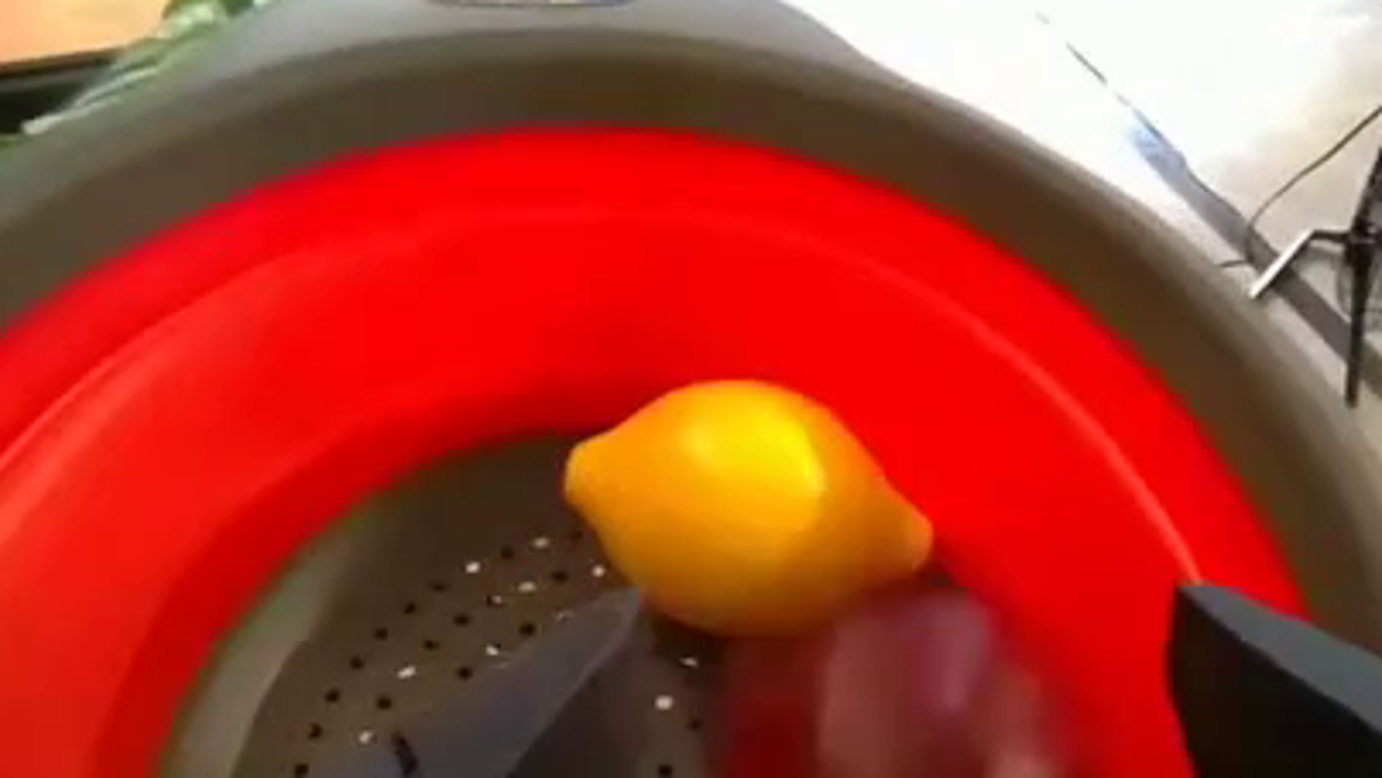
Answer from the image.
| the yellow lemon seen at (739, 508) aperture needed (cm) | 4 |
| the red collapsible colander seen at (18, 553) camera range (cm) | 14 |
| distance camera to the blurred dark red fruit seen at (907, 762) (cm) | 16 |
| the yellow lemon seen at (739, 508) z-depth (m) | 0.17 |
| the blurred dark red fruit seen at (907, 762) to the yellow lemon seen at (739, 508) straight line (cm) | 5 |
